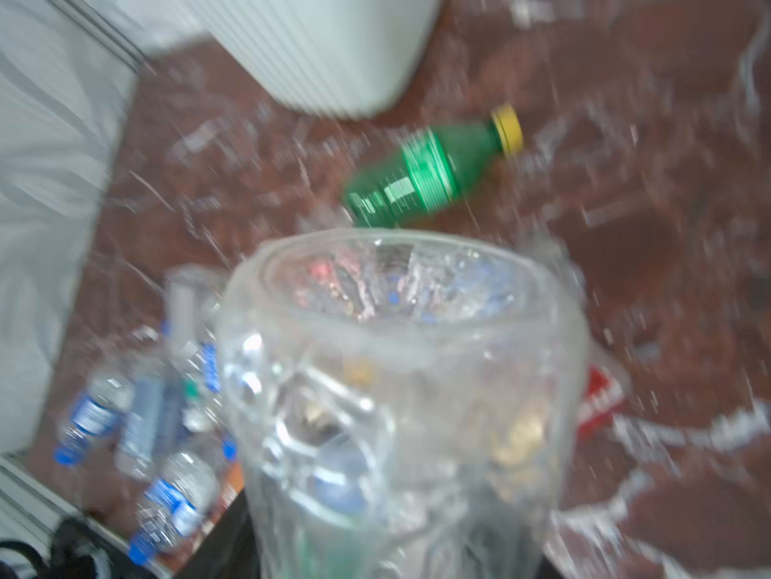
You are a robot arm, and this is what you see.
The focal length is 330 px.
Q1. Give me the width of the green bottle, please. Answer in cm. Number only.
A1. 6.2

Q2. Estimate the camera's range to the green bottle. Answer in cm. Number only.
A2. 27.6

